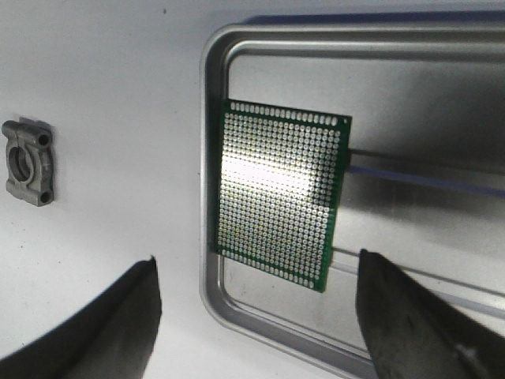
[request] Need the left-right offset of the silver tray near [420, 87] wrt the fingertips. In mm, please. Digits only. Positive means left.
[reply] -57
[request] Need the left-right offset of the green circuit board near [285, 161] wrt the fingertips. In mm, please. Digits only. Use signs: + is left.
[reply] -12
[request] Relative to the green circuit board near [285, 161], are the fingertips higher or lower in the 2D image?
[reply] Lower
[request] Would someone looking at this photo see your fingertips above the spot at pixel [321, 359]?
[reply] Yep
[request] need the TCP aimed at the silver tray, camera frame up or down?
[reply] up
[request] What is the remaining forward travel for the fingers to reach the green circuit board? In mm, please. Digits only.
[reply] 65
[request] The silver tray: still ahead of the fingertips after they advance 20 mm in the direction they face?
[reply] Yep
